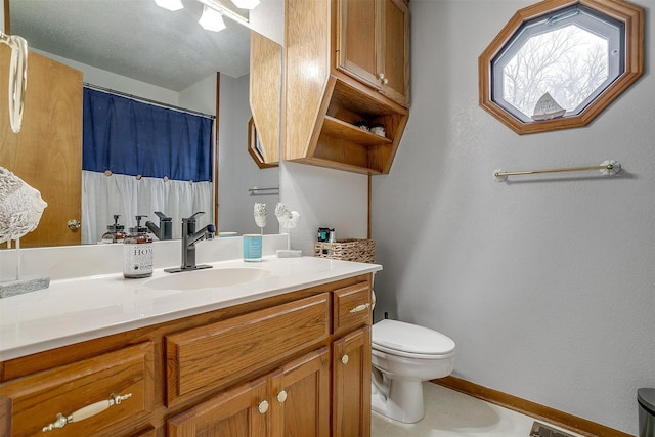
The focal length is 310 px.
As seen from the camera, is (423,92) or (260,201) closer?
(260,201)

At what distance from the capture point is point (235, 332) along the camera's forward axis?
820 millimetres

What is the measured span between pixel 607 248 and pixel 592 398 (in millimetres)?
764

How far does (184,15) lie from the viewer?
4.57 ft

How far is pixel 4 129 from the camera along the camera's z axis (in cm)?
94

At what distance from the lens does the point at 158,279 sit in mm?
1063

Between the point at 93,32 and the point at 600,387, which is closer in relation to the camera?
the point at 93,32

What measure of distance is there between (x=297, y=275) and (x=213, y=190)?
2.24ft

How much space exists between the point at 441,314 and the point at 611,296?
0.86 metres

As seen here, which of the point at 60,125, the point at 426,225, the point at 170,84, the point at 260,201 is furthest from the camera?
the point at 426,225

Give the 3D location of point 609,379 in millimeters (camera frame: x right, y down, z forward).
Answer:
(1383, 788, 1529)

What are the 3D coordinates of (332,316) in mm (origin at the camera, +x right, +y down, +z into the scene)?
(17, 362, 1149)

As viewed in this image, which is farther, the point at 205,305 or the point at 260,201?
the point at 260,201

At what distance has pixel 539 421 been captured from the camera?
1682 millimetres

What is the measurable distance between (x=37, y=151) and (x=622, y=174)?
2.42 m

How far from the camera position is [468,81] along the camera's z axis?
1.95 metres

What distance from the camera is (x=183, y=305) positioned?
733 mm

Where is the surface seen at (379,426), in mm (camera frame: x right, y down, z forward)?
(275, 1106, 1660)

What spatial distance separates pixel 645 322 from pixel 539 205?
69 cm

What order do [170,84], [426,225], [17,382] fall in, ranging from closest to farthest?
[17,382] < [170,84] < [426,225]

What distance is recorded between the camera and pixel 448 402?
1864 mm

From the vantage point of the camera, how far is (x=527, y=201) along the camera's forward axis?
5.75 ft

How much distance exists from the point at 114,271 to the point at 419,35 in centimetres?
227
